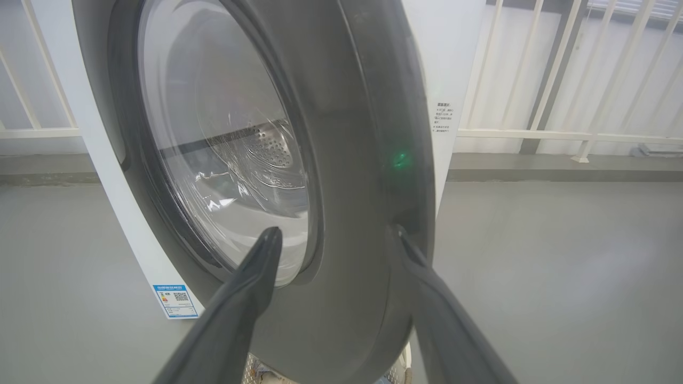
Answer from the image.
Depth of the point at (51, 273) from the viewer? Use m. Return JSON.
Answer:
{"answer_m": 0.684}
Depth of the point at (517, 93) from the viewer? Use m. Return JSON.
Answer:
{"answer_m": 1.250}
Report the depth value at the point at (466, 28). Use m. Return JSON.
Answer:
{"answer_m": 0.352}
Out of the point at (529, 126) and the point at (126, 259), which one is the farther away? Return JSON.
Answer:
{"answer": "point at (529, 126)"}
